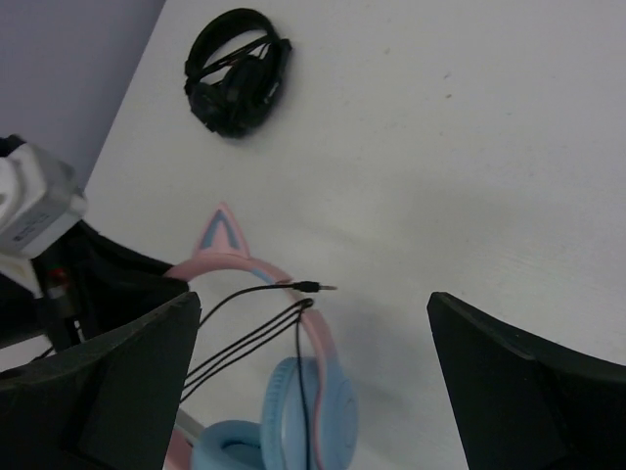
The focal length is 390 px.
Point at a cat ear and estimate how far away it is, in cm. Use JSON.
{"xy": [222, 235], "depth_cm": 30.1}
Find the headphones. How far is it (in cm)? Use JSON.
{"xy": [233, 105], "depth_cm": 49.5}
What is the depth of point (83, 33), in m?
0.65
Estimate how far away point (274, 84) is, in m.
0.51
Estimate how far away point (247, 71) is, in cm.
49.3
